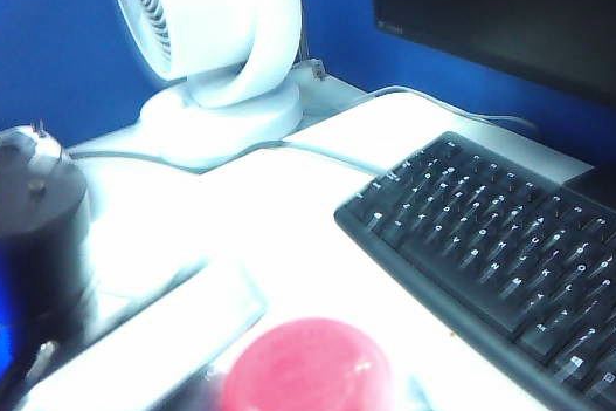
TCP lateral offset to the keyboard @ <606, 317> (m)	right 0.159
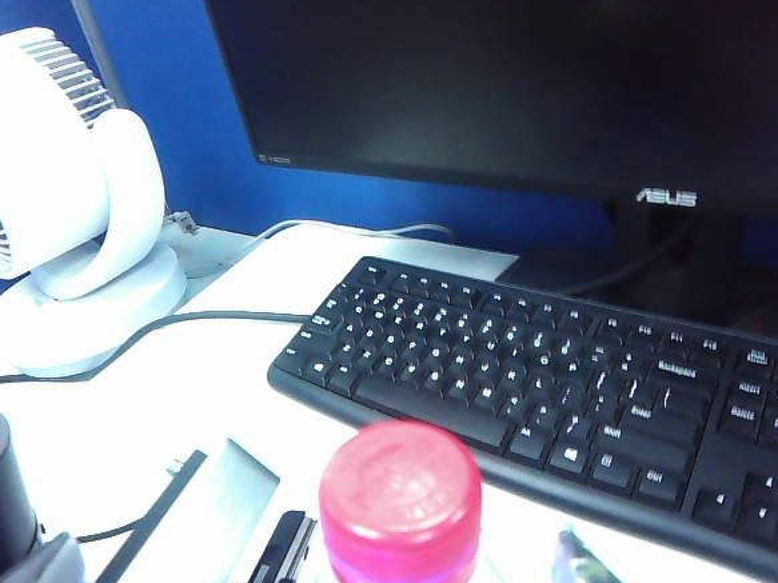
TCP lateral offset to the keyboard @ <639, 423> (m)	right 0.160
